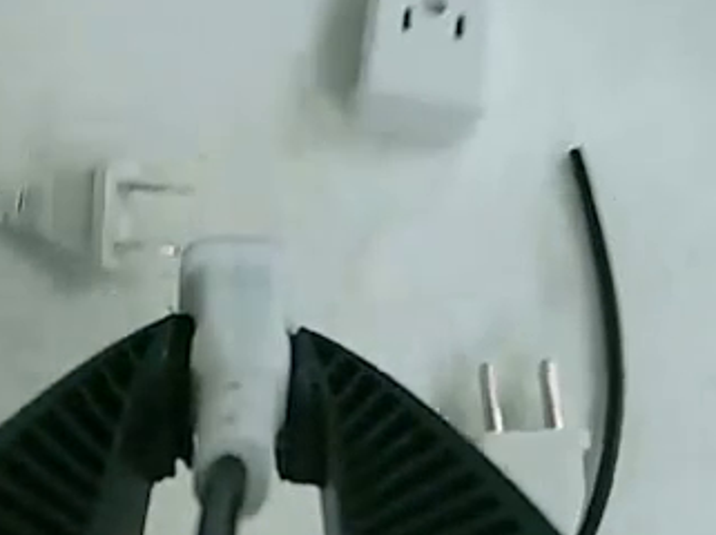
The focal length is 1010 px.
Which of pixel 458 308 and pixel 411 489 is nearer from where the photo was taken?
pixel 411 489

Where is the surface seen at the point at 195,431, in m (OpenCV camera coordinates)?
(-0.020, 0.020, 0.126)

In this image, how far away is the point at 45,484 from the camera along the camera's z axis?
9.8 cm

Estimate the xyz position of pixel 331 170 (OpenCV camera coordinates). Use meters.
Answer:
(-0.006, -0.023, 0.239)

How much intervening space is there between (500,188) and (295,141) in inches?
1.94

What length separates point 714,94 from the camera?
0.253m

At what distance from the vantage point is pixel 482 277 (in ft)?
0.764

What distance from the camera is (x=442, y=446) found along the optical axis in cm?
11.0

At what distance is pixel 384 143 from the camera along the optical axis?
0.794 feet

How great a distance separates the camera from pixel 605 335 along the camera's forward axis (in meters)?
0.231

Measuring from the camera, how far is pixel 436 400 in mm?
223

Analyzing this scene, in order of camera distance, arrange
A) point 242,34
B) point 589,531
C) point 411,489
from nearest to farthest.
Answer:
point 411,489, point 589,531, point 242,34

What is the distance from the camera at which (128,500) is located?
0.356 feet

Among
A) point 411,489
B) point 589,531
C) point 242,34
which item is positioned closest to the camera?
point 411,489

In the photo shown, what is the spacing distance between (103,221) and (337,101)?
64 mm

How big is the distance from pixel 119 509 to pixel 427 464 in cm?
3.2

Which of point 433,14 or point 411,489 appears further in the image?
point 433,14

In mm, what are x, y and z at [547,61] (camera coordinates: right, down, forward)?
(46, -51, 253)

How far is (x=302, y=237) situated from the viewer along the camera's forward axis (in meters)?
0.232

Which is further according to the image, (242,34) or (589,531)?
(242,34)

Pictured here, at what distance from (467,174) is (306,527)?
0.088 m

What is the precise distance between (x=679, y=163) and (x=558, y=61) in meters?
0.037

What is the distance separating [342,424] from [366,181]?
12.8 cm
